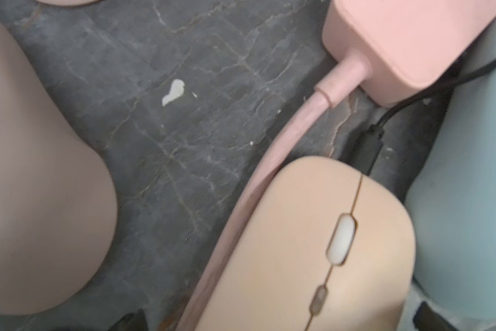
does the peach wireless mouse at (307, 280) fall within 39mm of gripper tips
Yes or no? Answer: Yes.
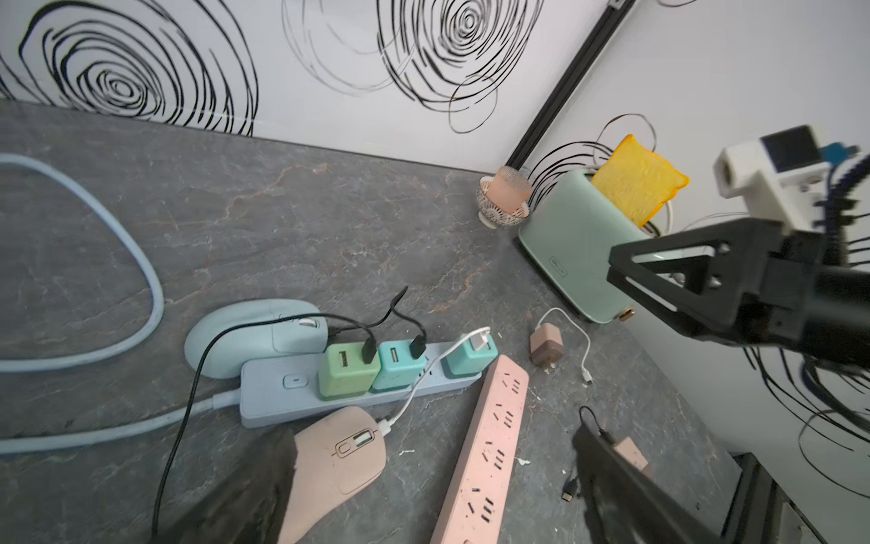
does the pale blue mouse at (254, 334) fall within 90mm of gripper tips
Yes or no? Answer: No.
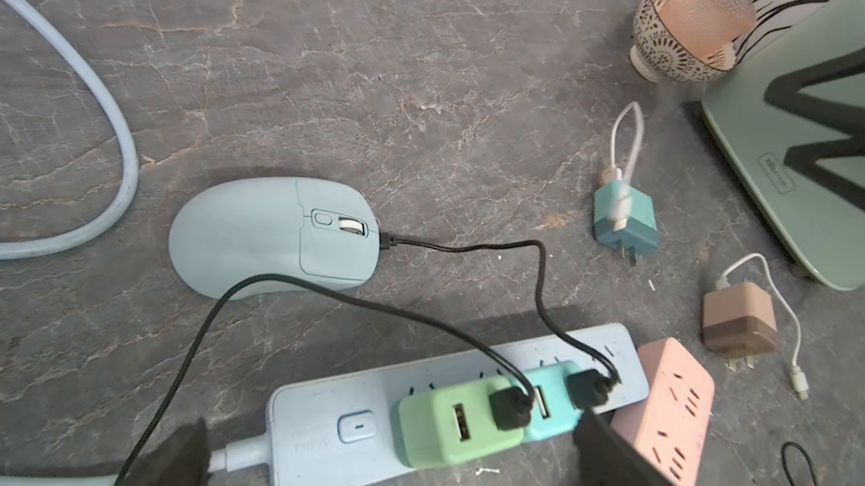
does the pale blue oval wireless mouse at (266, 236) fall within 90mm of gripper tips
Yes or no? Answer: No.
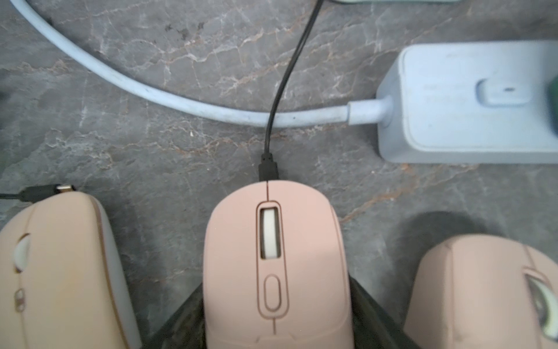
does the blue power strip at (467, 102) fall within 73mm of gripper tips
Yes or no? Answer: No.
